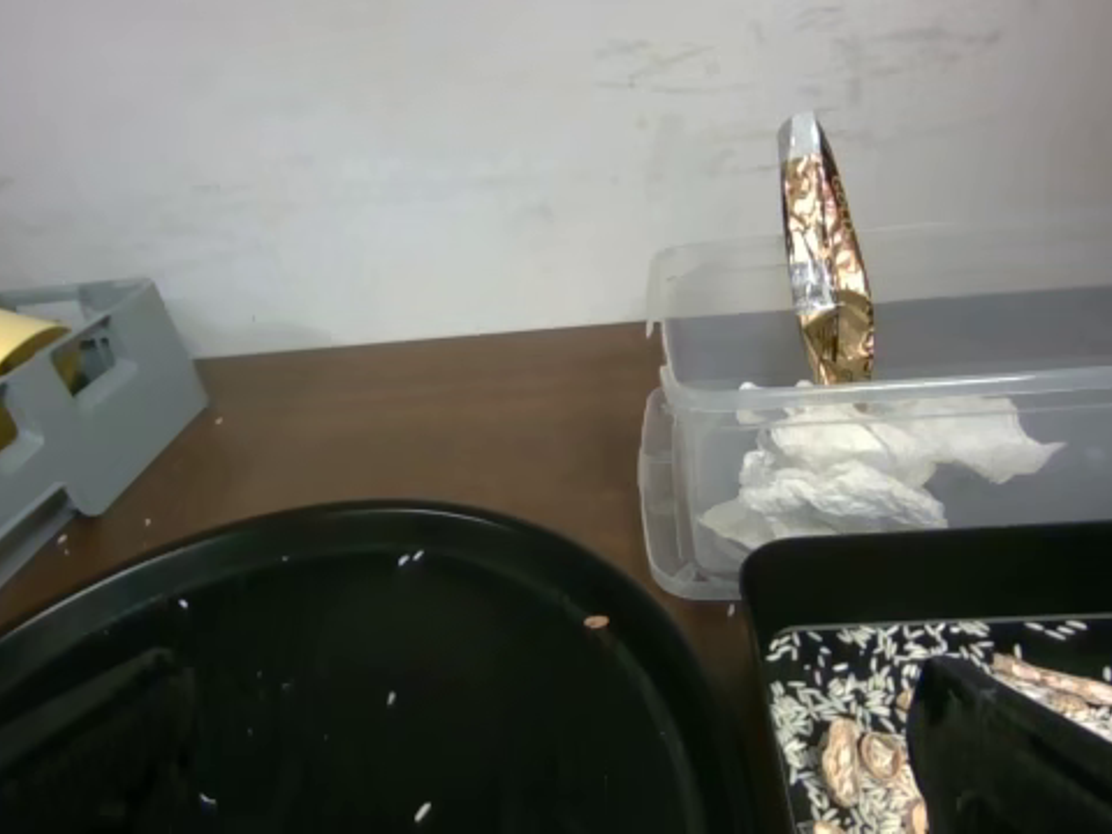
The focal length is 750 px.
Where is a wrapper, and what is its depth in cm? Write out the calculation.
Position in the image: (828, 279)
Edges: (789, 256), (855, 242)
Span in pixels = sqrt((855 - 789)^2 + (256 - 242)^2) = 67 px
True span ≈ 3.6 cm
Depth = focal length * true span / span in pixels = 750 * 3.6 / 67 = 40.3 cm
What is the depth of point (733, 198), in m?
0.563
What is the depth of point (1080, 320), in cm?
43.7
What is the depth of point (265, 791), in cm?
27.9
